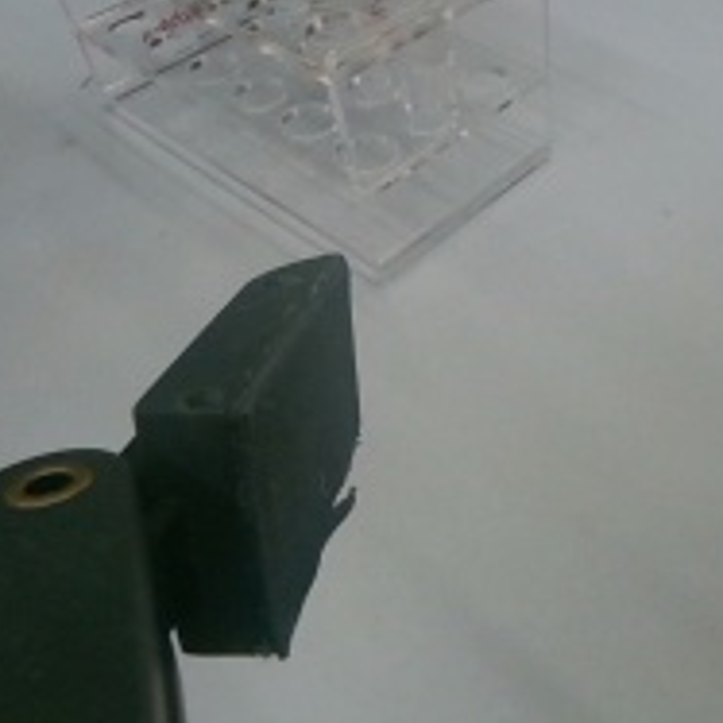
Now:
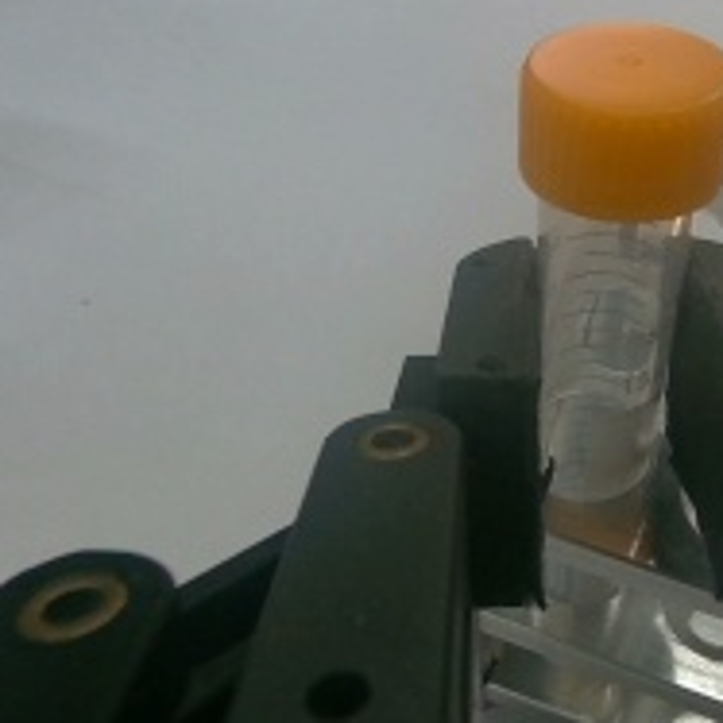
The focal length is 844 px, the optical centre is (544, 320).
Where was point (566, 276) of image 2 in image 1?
moved
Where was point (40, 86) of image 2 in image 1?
[590, 14]
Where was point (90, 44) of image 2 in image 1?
out of view
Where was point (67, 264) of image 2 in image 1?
[645, 178]
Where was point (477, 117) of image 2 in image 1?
out of view
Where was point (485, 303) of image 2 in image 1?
on the gripper
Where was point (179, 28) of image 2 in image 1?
out of view
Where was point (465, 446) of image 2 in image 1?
on the gripper
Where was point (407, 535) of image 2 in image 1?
on the gripper
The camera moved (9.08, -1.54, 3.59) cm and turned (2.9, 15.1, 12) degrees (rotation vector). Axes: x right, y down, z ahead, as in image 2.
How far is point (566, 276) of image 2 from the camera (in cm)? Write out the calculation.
In image 1: it moved, so can't triangulate
Depth ≈ 8.0 cm
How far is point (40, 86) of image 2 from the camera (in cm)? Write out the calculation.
In image 1: (590, 14)
Lens distortion: small
With the camera's turn undone = (590, 14) rotated by (-2.9, -15.1, -12) degrees = (306, 74)
Disparity in x = 306 - 40 = 266 px
Pixels from centre = 306 - 544 = -238 px
Depth = (focal length · move right - pixels from centre · move ahead) / disparity = (844 · 9.08 - (-238) · 3.59) / 266 = (7663.52 - (-854.42)) / 266 = 8517.94 / 266 = 32.0 cm
